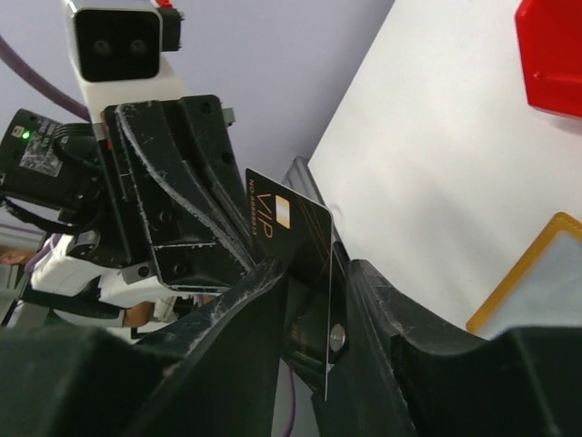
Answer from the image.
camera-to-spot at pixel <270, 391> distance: 99 mm
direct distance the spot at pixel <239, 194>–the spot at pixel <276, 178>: 539 mm
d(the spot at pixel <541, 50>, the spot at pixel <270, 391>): 259 mm
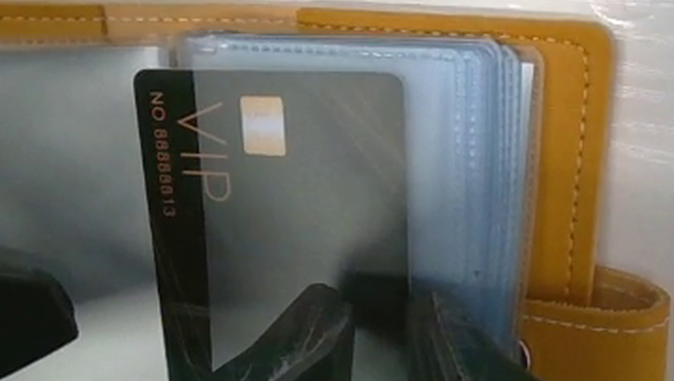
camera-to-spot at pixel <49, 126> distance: 179 mm
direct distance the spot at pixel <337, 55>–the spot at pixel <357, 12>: 13 mm
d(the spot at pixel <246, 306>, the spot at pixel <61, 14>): 77 mm
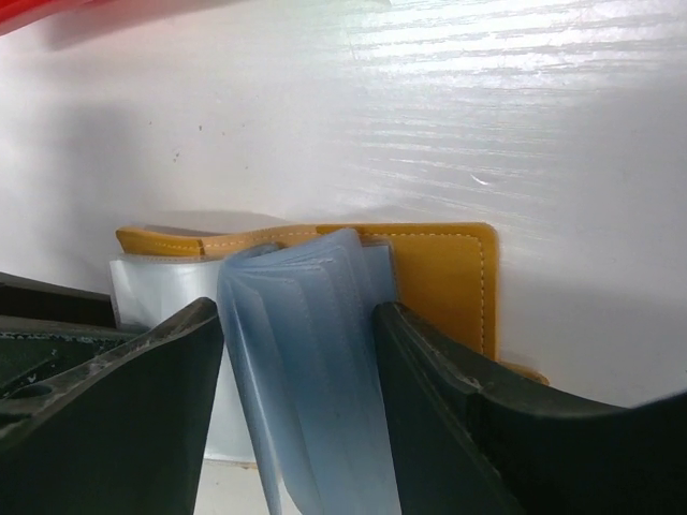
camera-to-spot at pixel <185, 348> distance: 105 mm
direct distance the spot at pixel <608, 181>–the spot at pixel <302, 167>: 90 mm
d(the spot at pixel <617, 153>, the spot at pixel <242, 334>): 112 mm
